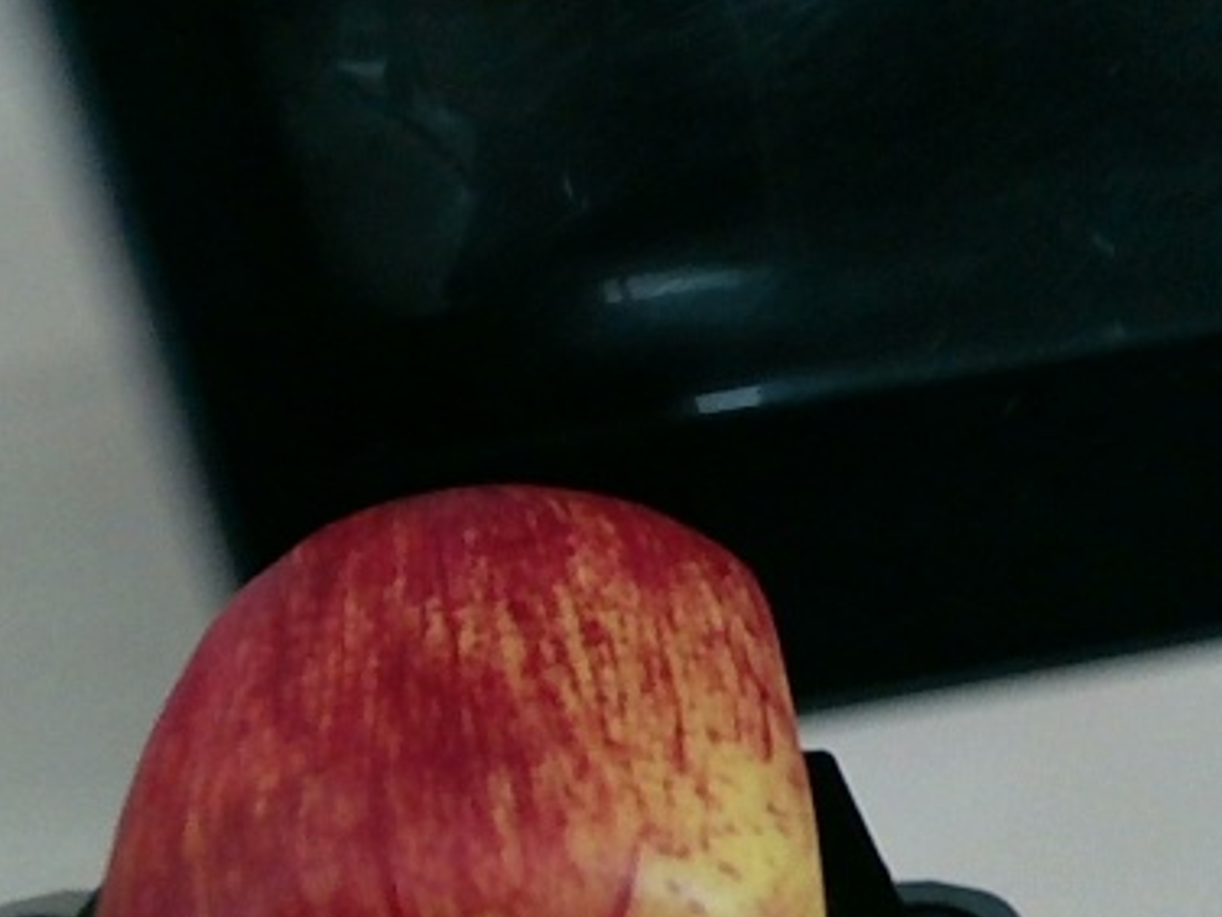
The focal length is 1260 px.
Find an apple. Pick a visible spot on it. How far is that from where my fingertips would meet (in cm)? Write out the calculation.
Where the fingertips would meet: pixel (522, 806), depth ≈ 16.4 cm
Apple: pixel (466, 834), depth ≈ 9.5 cm
Ahead = object depth - fingertip depth = 9.5 - 16.4 = -6.9 cm
Right of the fingertips ≈ 0.0 cm
Down from the fingertips ≈ -2.4 cm
Distance = sqrt(ahead^2 + right^2 + down^2) = sqrt((-6.9)^2 + 0.0^2 + (-2.4)^2) = 7.3 cm
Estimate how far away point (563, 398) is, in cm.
31.3
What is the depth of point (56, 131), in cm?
27.5
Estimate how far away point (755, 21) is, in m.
0.276
